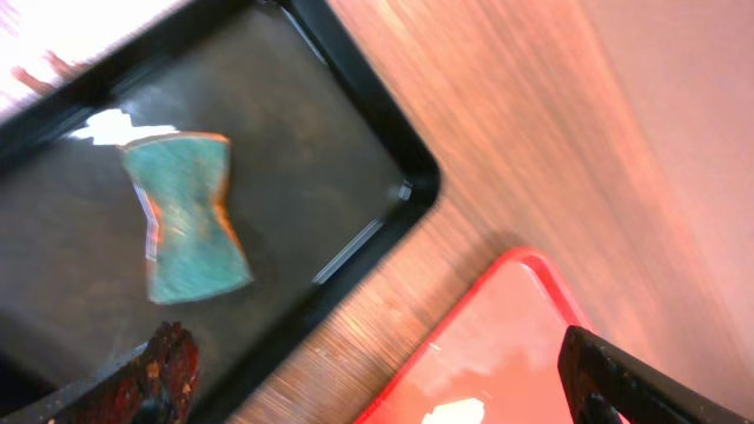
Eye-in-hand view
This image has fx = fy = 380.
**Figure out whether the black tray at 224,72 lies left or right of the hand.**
left

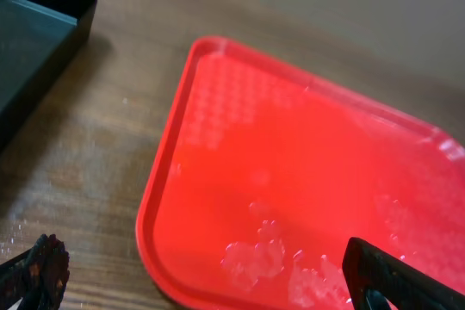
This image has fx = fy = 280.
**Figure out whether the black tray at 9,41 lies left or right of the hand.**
left

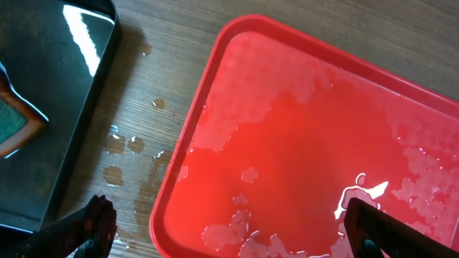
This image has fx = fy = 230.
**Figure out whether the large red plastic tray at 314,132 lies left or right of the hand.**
right

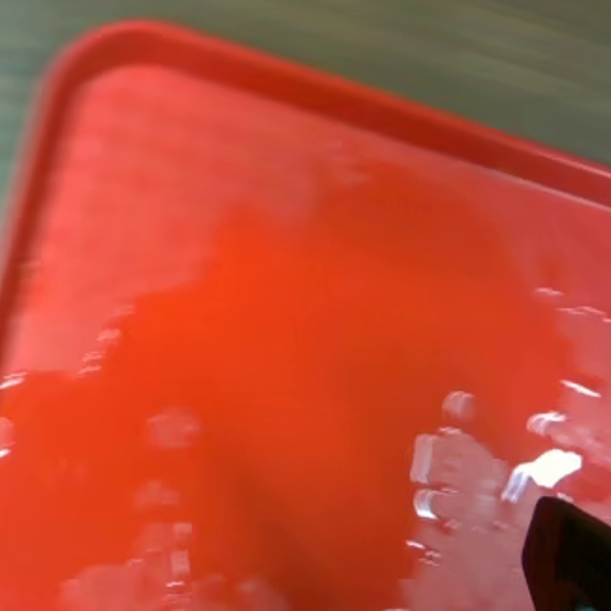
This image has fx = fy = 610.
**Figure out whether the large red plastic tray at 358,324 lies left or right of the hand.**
right

